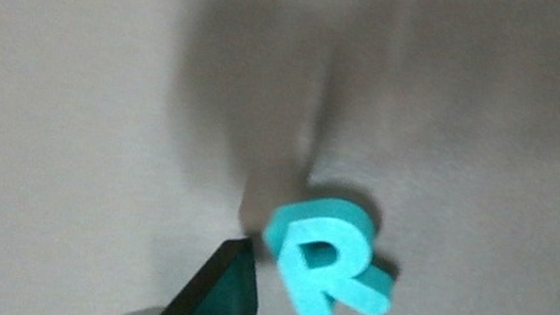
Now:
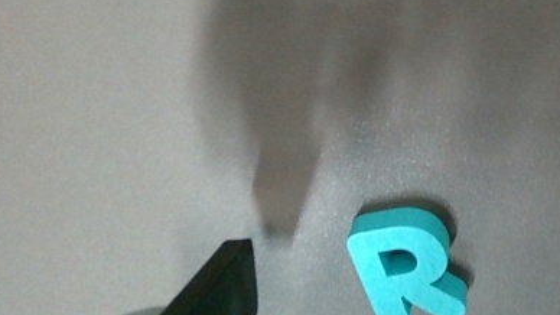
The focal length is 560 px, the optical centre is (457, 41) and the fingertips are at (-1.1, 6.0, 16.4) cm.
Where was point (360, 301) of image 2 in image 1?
[283, 295]
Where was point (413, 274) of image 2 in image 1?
[335, 268]
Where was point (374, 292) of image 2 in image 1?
[295, 286]
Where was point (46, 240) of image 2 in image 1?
out of view
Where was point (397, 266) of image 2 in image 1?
[319, 259]
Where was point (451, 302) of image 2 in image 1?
[374, 297]
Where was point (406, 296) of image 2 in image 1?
[327, 291]
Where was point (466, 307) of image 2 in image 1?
[391, 301]
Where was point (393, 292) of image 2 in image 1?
[314, 286]
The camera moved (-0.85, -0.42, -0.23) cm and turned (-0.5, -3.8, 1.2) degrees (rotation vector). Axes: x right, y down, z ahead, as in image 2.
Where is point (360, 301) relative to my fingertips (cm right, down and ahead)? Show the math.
Same point in image 1: (283, 295)
Lens distortion: small
Without the rotation = (283, 295) rotated by (0.5, 3.8, -1.2) degrees = (329, 288)
Parallax in x = 329 - 360 = -31 px
Pixels from centre = 329 - 457 = -128 px
Depth = (focal length × move right - pixels from centre × move ahead) / parallax = (560 × (-0.85) - (-128) × (-0.23)) / (-31) = (-476 - 29.44) / (-31) = -505.44 / (-31) = 16.3 cm
Right of the camera = (x - centre x) × depth / focal length = (360 - 457) × 16.3 / 560 = -2.8 cm
Down from the camera = (y - centre y) × depth / focal length = (301 - 41) × 16.3 / 560 = 7.6 cm
Offset = (right, down, depth) - fingertips = (-2.8, 7.6, 16.3) - (-1.1, 6.0, 16.4) = (-1.7, 1.6, -0.1) cm
If I closed now, would that point be between the fingertips? maybe
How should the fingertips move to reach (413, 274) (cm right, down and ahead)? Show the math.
Same point in image 1: (335, 268)
Lens distortion: small
Without the rotation = (335, 268) rotated by (0.5, 3.8, -1.2) degrees = (378, 262)
Parallax in x = 378 - 413 = -35 px
Pixels from centre = 378 - 457 = -79 px
Depth = (focal length × move right - pixels from centre × move ahead) / parallax = (560 × (-0.85) - (-79) × (-0.23)) / (-35) = (-476 - 18.17) / (-35) = -494.17 / (-35) = 14.1 cm
Right of the camera = (x - centre x) × depth / focal length = (413 - 457) × 14.1 / 560 = -1.1 cm
Down from the camera = (y - centre y) × depth / focal length = (274 - 41) × 14.1 / 560 = 5.9 cm
Offset = (right, down, depth) - fingertips = (-1.1, 5.9, 14.1) - (-1.1, 6.0, 16.4) = (0.0, -0.1, -2.3) cm
If I closed now, would that point be between the fingertips? yes
